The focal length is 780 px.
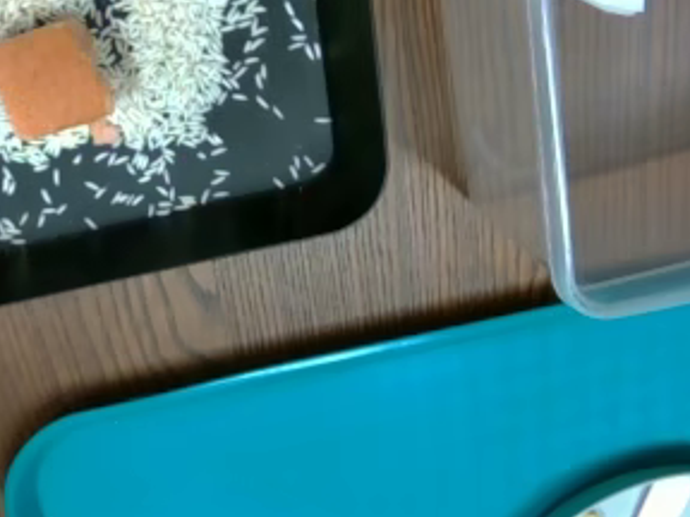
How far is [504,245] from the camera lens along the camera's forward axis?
0.377m

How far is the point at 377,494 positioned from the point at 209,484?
8.7 cm

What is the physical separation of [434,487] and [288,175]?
0.184m

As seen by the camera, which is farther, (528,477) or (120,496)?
(528,477)

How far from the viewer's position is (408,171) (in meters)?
0.351

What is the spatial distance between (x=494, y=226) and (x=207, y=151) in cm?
13.7

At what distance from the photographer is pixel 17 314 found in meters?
0.320

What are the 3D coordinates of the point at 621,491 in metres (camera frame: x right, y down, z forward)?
(0.138, 0.120, 0.427)

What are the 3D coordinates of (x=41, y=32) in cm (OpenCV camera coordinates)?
(-10.7, -8.1, 26.5)

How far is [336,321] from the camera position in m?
0.365

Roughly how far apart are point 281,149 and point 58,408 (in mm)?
155

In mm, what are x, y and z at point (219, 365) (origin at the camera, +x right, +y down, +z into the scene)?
(-59, 49, 356)

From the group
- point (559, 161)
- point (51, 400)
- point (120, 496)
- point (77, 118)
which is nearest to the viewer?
point (559, 161)

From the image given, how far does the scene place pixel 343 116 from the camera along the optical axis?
12.92 inches

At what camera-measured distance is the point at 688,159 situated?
0.388 metres

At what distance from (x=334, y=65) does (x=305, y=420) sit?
165mm

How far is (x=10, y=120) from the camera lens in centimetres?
26.9

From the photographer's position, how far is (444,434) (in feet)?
1.314

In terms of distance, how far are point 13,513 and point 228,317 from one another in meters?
0.137

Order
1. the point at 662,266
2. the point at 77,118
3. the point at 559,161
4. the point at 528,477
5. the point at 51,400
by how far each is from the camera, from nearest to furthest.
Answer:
the point at 559,161 → the point at 77,118 → the point at 662,266 → the point at 51,400 → the point at 528,477

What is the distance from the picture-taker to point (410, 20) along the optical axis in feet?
1.081

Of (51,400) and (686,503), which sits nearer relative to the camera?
(51,400)

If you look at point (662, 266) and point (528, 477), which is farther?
point (528, 477)
